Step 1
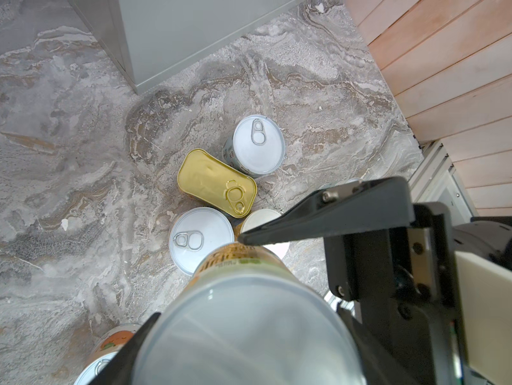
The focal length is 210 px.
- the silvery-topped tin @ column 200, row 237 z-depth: 0.247m
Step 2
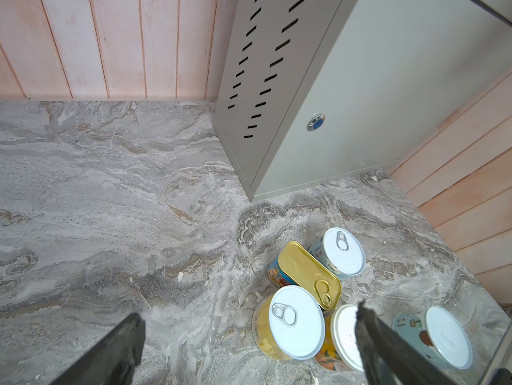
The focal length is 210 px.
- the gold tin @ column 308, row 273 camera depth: 0.316m
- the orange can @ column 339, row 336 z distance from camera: 0.254m
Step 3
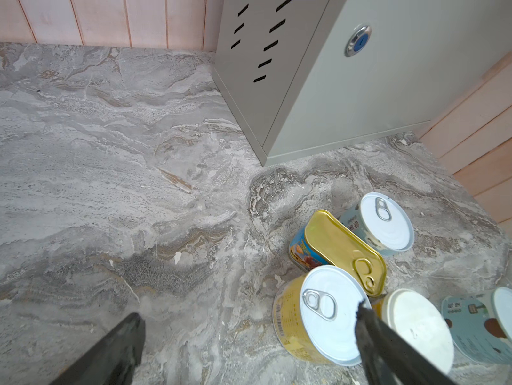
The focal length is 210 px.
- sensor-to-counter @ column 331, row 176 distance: 0.377m
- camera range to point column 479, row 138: 0.531m
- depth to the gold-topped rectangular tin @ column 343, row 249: 0.244m
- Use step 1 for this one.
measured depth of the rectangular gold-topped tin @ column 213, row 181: 0.272m
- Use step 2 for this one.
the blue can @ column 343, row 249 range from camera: 0.346m
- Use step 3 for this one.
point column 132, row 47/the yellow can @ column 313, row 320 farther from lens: point column 132, row 47
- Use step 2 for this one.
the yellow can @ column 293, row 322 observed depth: 0.259m
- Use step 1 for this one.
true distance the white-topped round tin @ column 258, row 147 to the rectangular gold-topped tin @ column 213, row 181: 0.073m
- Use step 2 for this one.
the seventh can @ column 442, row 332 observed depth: 0.323m
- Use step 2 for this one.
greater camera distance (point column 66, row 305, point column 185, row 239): point column 185, row 239
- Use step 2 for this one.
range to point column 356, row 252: 0.352m
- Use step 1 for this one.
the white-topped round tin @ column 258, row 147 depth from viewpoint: 0.288m
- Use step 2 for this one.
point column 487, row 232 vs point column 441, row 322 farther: point column 487, row 232
